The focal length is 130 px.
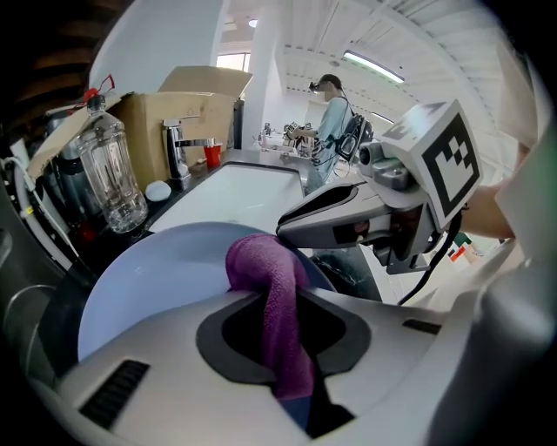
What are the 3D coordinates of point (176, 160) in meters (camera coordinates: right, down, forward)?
(-0.286, -0.174, 0.287)

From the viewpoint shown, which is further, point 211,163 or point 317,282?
point 211,163

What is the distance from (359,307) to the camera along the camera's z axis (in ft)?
0.20

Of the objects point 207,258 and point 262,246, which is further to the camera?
point 207,258

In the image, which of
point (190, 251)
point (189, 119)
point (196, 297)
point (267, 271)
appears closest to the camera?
point (267, 271)

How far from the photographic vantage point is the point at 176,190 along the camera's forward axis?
10.90 inches

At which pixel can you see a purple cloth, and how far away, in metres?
(271, 305), 0.076 metres

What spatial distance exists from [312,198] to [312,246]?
61mm

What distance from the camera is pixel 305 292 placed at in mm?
88

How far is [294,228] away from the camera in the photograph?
12.0 centimetres

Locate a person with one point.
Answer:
(331, 121)

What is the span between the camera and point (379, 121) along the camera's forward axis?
338.6 centimetres

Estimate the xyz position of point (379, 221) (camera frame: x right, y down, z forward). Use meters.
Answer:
(0.079, -0.002, 0.091)

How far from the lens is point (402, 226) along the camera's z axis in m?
0.09

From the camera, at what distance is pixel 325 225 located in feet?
0.33

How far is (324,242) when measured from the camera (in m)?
0.11

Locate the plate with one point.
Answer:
[147, 280]

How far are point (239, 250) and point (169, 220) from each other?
0.23 meters

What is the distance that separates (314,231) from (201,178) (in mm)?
386
